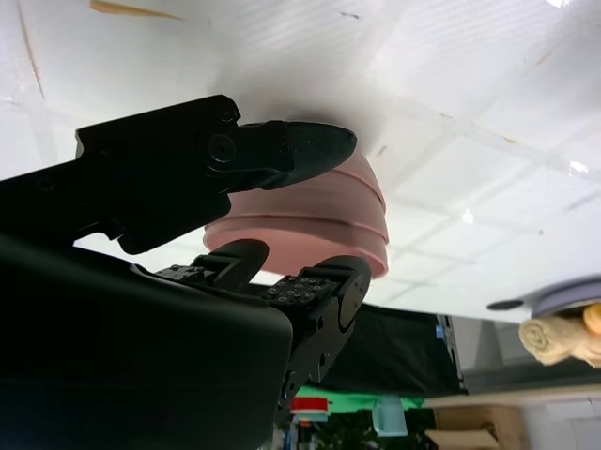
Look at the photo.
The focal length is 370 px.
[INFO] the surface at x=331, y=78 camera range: 9 inches
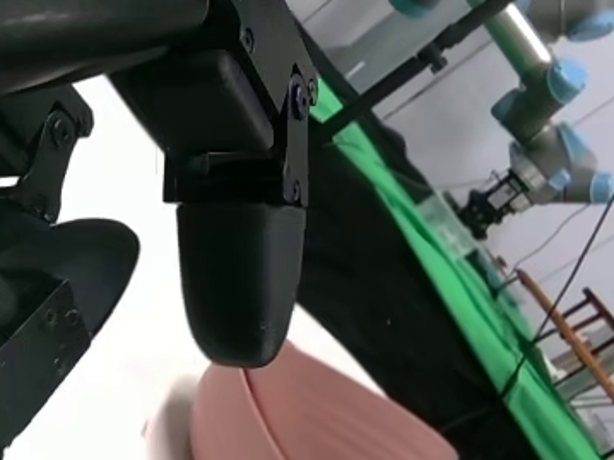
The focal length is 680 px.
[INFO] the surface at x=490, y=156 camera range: 85 inches
